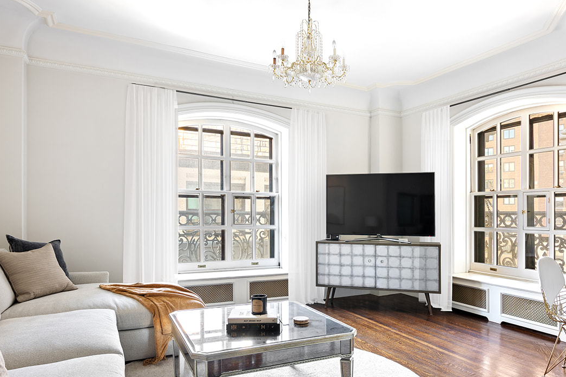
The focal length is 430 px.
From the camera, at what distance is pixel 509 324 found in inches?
167

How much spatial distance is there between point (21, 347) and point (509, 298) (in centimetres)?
415

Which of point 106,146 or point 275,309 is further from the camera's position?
point 106,146

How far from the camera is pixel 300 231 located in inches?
208

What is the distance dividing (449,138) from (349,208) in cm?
145

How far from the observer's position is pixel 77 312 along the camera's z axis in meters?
2.95

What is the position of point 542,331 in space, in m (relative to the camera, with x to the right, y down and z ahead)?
(2.51, 1.39, 3.91)

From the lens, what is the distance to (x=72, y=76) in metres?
4.43

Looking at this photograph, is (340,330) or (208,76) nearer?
(340,330)

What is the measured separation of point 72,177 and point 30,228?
0.59 meters

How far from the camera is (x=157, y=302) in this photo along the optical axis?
335cm

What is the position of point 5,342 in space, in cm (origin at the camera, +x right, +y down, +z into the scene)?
(-144, 81, 233)

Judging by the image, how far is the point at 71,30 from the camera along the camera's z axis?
424 centimetres

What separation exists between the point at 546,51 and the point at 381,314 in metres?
3.16

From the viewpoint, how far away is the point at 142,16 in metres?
3.88

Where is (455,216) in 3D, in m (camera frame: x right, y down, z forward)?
(2.06, 0.34, 4.98)

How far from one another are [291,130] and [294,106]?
0.32m

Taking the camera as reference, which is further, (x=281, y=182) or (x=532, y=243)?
(x=281, y=182)

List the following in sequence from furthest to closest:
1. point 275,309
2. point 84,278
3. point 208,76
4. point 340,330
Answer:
point 208,76 → point 84,278 → point 275,309 → point 340,330

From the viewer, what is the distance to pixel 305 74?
129 inches

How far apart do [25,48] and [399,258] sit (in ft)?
14.0

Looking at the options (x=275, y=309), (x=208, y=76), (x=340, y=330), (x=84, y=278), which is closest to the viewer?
(x=340, y=330)

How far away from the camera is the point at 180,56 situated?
15.6ft
